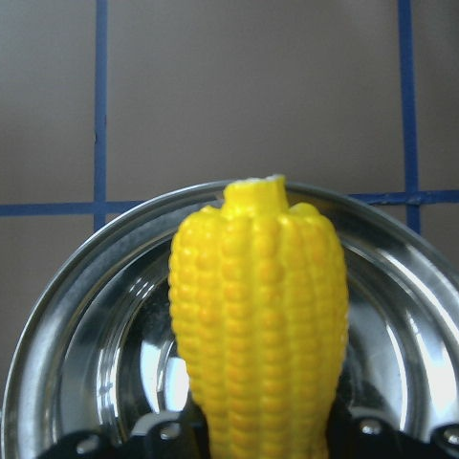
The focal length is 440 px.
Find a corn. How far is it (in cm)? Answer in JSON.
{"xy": [258, 284], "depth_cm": 11.1}
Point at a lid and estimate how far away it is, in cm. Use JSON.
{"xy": [98, 363], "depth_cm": 26.7}
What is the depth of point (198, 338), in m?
0.12
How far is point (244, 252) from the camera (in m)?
0.11
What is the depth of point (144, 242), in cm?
23.3
